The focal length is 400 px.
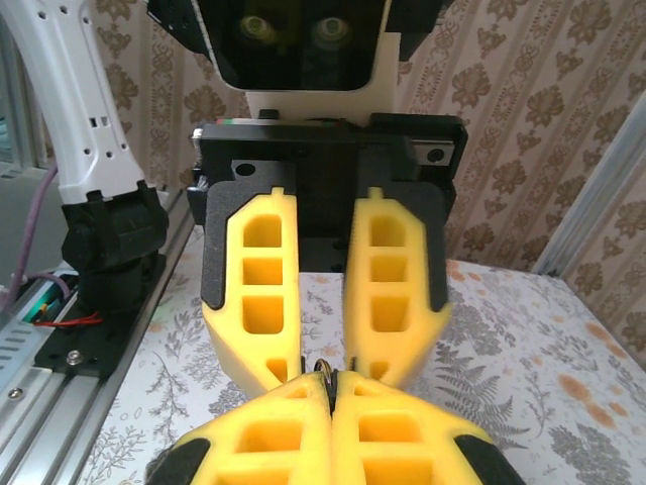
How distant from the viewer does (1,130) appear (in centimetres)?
67.1

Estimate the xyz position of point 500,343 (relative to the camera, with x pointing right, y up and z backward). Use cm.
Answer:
(25.0, -14.5, -56.3)

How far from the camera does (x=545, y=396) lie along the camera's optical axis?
0.494 metres

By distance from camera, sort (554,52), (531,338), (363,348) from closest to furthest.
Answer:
(363,348) < (531,338) < (554,52)

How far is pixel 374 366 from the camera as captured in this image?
0.332 feet

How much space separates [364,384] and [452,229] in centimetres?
76.5

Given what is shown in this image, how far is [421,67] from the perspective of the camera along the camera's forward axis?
63.5 centimetres

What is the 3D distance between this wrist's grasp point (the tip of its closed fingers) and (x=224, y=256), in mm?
47

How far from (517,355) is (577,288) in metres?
0.342

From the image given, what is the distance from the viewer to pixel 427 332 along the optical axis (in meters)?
0.105

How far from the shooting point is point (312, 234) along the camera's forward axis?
0.520ft

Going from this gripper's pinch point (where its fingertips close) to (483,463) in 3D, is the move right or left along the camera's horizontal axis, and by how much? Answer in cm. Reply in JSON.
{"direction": "right", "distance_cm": 2.1}

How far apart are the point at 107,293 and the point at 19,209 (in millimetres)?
277

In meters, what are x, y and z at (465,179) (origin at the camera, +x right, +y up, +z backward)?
(0.265, 0.119, -0.744)

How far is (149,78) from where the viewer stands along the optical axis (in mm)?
621

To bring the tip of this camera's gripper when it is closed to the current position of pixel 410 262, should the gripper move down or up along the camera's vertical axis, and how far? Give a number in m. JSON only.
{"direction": "up", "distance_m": 0.030}

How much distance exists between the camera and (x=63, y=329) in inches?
15.67

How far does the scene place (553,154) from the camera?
28.53 inches

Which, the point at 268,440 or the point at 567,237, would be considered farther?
the point at 567,237

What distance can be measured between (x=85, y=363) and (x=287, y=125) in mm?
358

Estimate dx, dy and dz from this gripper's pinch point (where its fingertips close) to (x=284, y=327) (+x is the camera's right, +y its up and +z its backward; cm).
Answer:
(-1.2, 1.3, -1.0)

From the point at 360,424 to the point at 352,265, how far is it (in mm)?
57

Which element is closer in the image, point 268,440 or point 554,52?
point 268,440

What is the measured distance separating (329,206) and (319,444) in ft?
0.320

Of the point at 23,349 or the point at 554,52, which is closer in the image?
the point at 23,349

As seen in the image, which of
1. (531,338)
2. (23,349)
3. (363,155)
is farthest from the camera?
(531,338)

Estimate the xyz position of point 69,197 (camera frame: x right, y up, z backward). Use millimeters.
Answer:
(-234, 41, -356)
